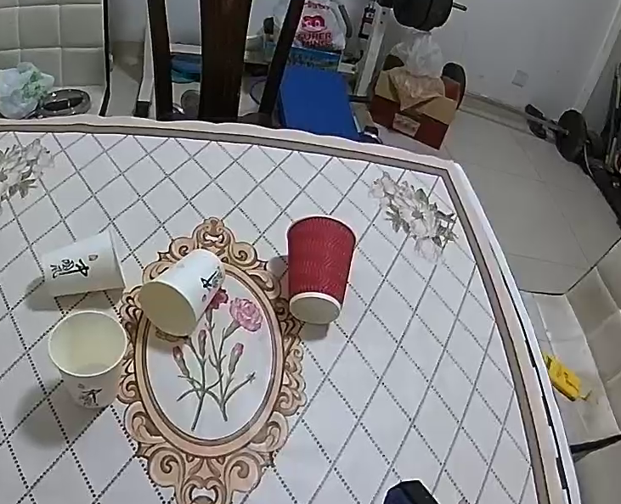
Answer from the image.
Any ribbed red cup in view?
Answer: Yes.
Where in the image do you see the quilted tablecloth, and how far from the camera (in centimeters)?
Answer: [381, 419], 56.3 cm
Give a pixel on the table, and its distance along the optical axis in centimeters.
Answer: [338, 453], 52.1 cm
